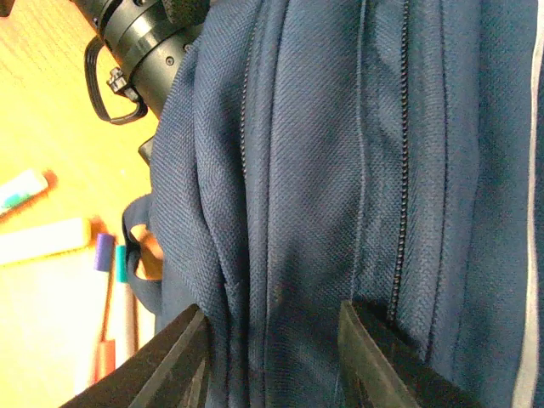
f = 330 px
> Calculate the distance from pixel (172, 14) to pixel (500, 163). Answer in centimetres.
approximately 13.2 cm
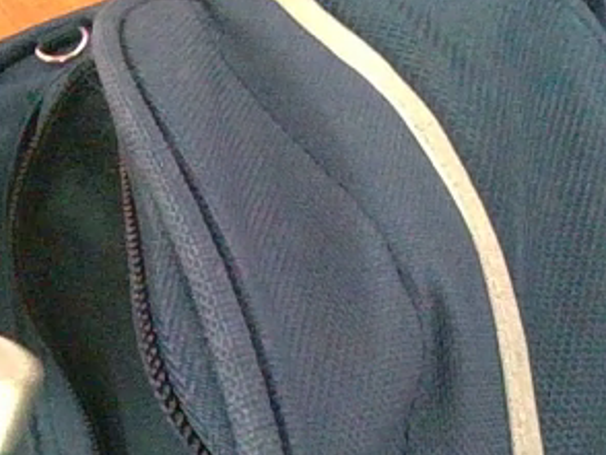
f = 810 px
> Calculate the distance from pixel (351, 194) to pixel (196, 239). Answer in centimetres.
approximately 5.6 cm
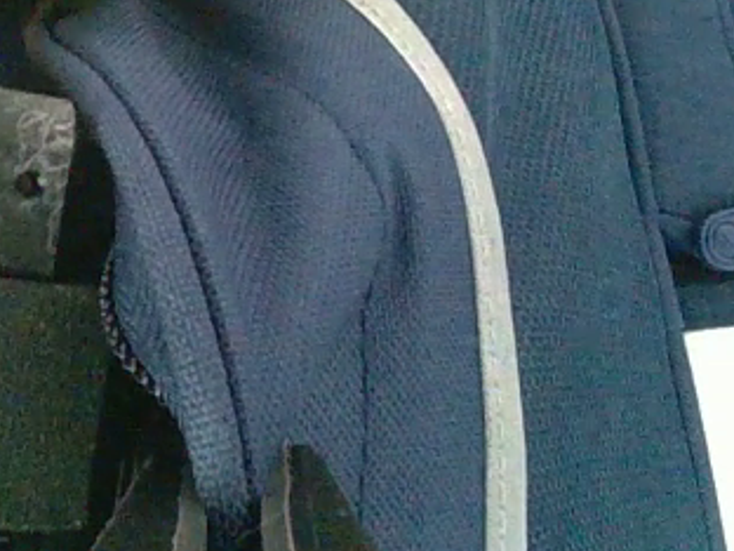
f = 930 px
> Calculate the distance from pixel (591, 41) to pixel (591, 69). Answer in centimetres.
approximately 0.7 cm
